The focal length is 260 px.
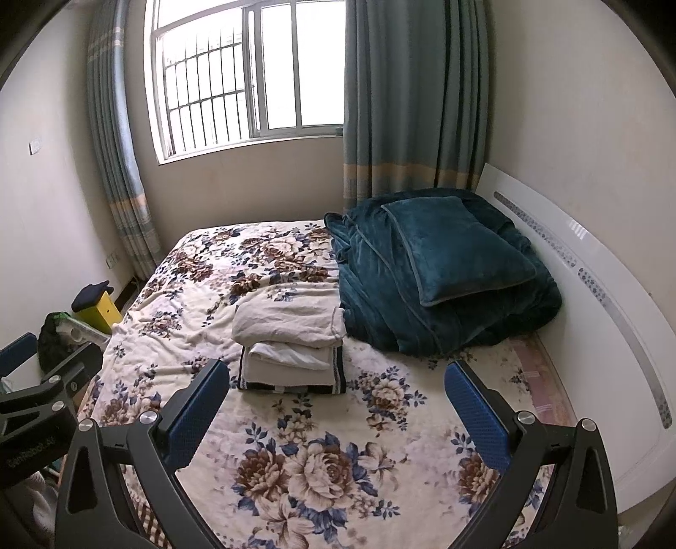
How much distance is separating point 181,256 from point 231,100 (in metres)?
1.35

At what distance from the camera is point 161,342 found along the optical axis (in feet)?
3.04

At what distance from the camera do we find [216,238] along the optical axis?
64.15 inches

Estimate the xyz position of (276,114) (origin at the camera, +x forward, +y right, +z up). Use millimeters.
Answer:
(1726, -443, 1388)

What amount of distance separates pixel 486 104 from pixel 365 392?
203.5 centimetres

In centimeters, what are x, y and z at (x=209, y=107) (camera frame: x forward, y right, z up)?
(163.3, -102.5, 152.3)

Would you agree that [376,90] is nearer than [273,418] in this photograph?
No

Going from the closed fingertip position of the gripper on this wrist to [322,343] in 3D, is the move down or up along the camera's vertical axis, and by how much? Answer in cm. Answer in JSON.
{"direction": "down", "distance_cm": 12.5}

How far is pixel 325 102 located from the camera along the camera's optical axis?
1.67 metres

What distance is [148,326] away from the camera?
1001 mm

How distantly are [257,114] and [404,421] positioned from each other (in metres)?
2.22

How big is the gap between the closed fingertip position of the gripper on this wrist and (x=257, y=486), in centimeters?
73.1

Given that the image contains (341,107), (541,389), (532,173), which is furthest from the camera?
(341,107)

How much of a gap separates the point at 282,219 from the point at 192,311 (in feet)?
3.75

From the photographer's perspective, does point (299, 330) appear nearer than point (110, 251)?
Yes

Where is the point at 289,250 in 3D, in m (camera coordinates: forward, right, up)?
(1.490, -0.244, 0.214)

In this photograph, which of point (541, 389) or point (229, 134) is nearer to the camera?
point (541, 389)

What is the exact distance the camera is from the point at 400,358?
0.92 m

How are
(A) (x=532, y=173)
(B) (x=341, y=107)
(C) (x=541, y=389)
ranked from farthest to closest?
(B) (x=341, y=107)
(A) (x=532, y=173)
(C) (x=541, y=389)

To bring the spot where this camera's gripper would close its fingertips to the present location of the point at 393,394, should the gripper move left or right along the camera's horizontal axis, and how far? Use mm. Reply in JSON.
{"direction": "right", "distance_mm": 205}

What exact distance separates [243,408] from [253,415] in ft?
0.15

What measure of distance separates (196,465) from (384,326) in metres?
0.82

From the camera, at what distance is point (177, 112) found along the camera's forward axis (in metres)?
1.61

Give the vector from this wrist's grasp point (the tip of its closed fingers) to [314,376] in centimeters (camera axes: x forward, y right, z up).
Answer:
(65.2, -5.3, -23.7)

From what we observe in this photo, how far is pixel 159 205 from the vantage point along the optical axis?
73.28 inches

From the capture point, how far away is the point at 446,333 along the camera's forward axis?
81.8 cm

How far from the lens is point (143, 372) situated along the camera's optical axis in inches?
31.85
